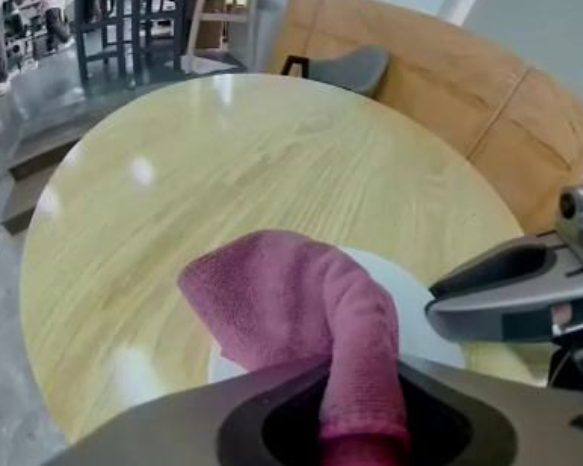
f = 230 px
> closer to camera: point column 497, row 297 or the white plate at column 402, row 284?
Point column 497, row 297
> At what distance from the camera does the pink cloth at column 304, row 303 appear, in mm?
119 millimetres
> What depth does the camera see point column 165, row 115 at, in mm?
263 millimetres
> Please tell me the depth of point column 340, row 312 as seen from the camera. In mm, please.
101 millimetres
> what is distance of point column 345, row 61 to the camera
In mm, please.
959 millimetres
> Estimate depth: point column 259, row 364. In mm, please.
115 millimetres
